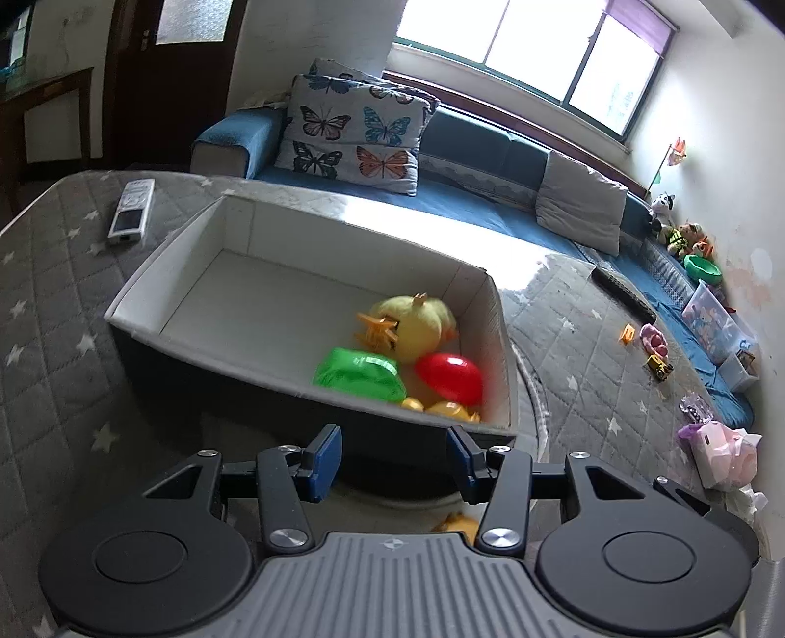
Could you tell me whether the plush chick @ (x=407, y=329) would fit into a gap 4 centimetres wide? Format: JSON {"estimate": false}
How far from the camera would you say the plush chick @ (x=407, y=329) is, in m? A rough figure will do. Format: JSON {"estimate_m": 0.29}
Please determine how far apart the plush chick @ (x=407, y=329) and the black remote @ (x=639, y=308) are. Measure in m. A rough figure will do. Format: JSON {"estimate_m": 0.56}
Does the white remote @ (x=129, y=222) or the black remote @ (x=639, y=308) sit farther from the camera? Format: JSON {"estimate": "black remote"}
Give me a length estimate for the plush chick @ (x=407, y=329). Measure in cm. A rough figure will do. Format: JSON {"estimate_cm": 8}
